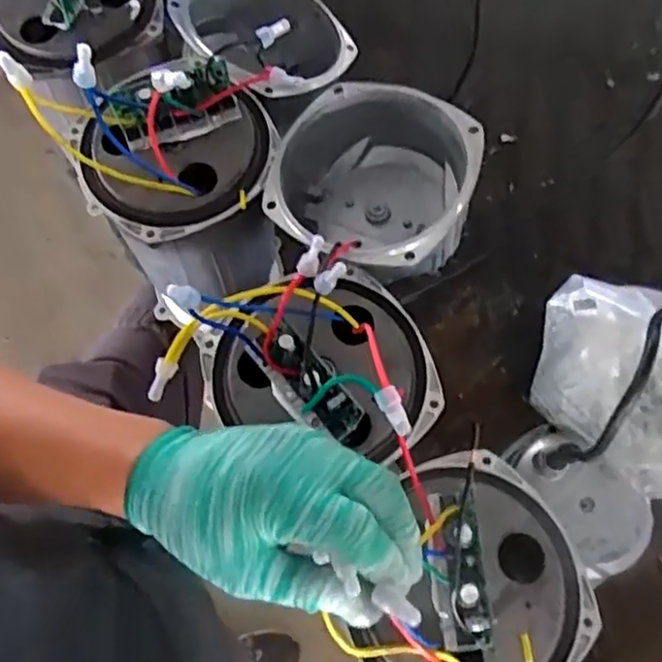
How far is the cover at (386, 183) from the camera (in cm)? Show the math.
Edge pixels: (283, 137), (465, 223)
True size ≈ 14.2 cm
Size in the image = √((465 − 283)² + (223 − 137)²) = 201 px
Focal length ≈ 660 px
Distance from the camera = focal length × true size ÷ size in the image = 660 × 14.2 ÷ 201 = 46.6 cm
